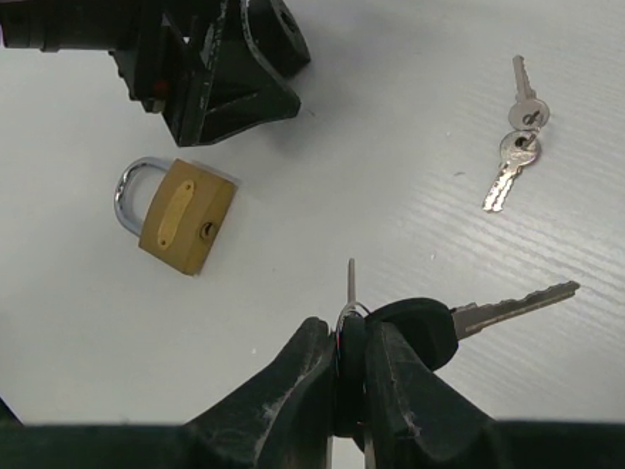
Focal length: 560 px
Nearer to camera: the spot at (63,250), or the key seen at (420,328)?
A: the key seen at (420,328)
B: the spot at (63,250)
A
